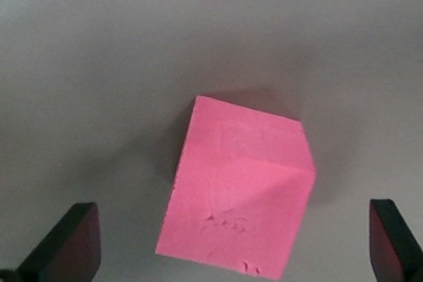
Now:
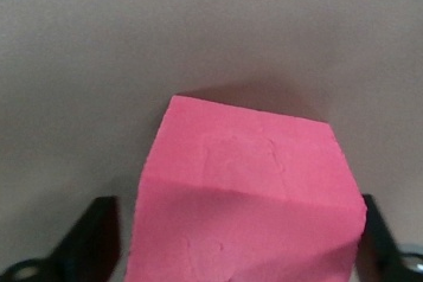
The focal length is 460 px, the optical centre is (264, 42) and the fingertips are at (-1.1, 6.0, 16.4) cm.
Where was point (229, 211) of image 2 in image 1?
[234, 168]
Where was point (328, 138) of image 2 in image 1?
[298, 130]
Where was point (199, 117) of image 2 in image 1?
[216, 111]
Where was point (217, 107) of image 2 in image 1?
[227, 105]
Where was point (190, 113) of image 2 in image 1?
[210, 107]
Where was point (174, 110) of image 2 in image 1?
[200, 105]
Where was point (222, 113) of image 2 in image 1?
[230, 109]
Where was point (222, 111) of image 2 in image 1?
[230, 108]
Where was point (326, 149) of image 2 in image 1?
[296, 137]
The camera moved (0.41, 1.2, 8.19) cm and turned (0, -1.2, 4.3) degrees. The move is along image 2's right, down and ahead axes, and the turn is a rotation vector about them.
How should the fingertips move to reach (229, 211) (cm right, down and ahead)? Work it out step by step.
In image 1: (234, 168)
Lens distortion: small
Corrected for the turn = (234, 168) rotated by (0, 1.2, -4.3) degrees = (253, 169)
Disparity in y = 169 - 211 = -42 px
Pixels from centre = 169 - 42 = 127 px
Depth = (focal length * move down - pixels from centre * move ahead) / disparity = (460 * 1.2 - 127 * 8.19) / (-42) = (552 - 1040.13) / (-42) = -488.13 / (-42) = 11.6 cm
Right of the camera = (x - centre x) * depth / focal length = (229 - 264) * 11.6 / 460 = -0.9 cm
Down from the camera = (y - centre y) * depth / focal length = (211 - 42) * 11.6 / 460 = 4.3 cm
Offset = (right, down, depth) - fingertips = (-0.9, 4.3, 11.6) - (-1.1, 6.0, 16.4) = (0.2, -1.7, -4.8) cm
Is that point where the fingertips would close? no
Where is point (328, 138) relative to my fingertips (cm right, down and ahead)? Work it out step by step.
In image 1: (298, 130)
Lens distortion: small
Corrected for the turn = (298, 130) rotated by (0, 1.2, -4.3) degrees = (314, 127)
Disparity in x = 314 - 328 = -14 px
Pixels from centre = 314 - 264 = 50 px
Depth = (focal length * move right - pixels from centre * move ahead) / disparity = (460 * 0.41 - 50 * 8.19) / (-14) = (188.6 - 409.5) / (-14) = -220.9 / (-14) = 15.8 cm
Right of the camera = (x - centre x) * depth / focal length = (328 - 264) * 15.8 / 460 = 2.2 cm
Down from the camera = (y - centre y) * depth / focal length = (138 - 42) * 15.8 / 460 = 3.3 cm
Offset = (right, down, depth) - fingertips = (2.2, 3.3, 15.8) - (-1.1, 6.0, 16.4) = (3.3, -2.7, -0.6) cm
Is that point where the fingertips would close? no
